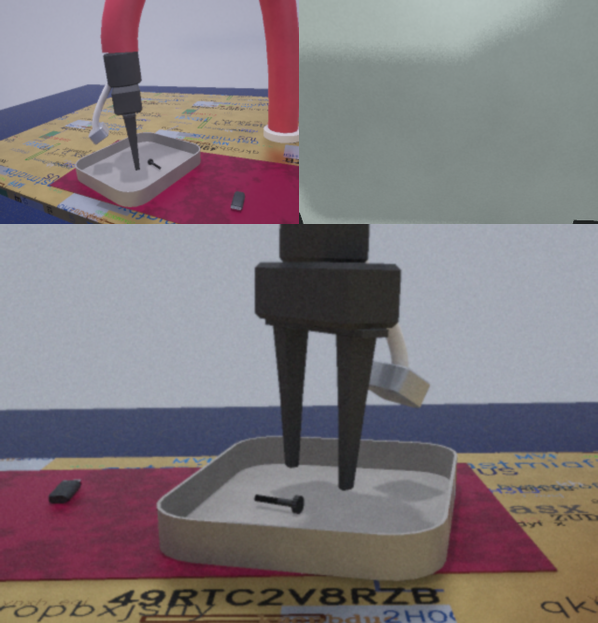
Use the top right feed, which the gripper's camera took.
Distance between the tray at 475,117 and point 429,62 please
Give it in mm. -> About 19 mm.
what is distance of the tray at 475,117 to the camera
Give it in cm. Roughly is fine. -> About 9 cm.
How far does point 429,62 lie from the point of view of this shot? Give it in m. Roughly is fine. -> About 0.08 m.
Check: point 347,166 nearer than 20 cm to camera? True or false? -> True.
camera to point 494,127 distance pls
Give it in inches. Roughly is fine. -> About 4 in.
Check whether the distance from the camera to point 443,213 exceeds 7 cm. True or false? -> True.
